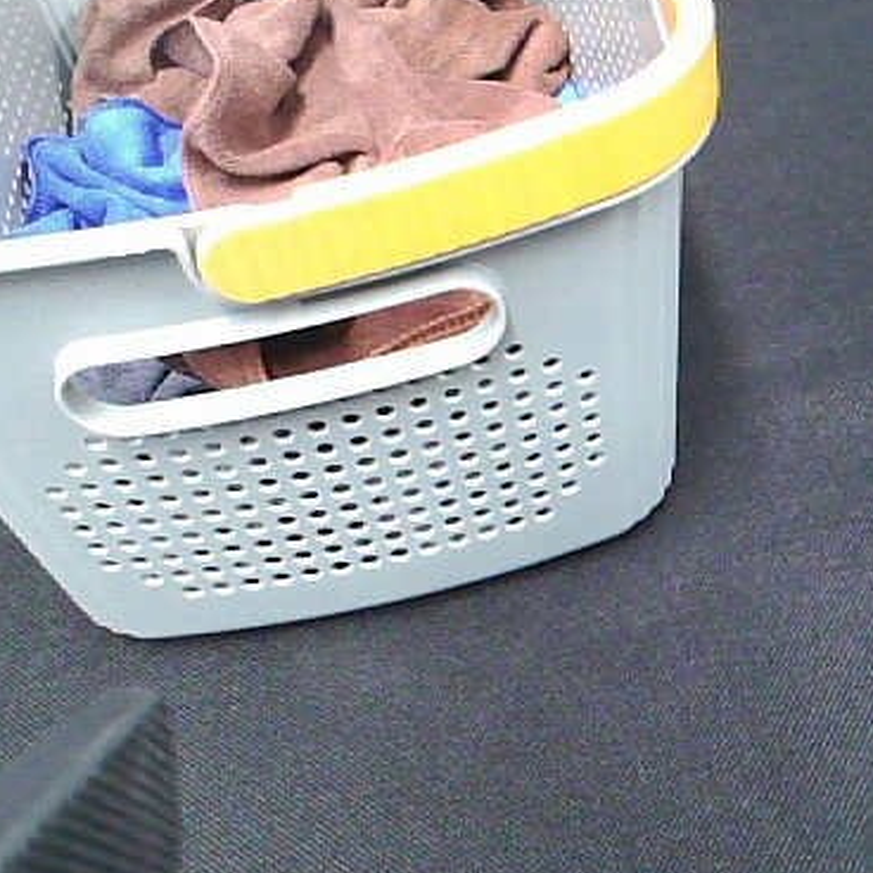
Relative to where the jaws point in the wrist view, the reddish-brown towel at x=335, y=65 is 2.1 in up.
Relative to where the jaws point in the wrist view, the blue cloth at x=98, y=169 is 0.5 in up.
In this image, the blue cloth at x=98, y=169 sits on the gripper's left.
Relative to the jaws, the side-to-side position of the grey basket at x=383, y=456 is 1.5 in left.
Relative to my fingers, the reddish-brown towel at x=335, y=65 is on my left.
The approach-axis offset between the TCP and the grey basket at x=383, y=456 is 9.4 in.
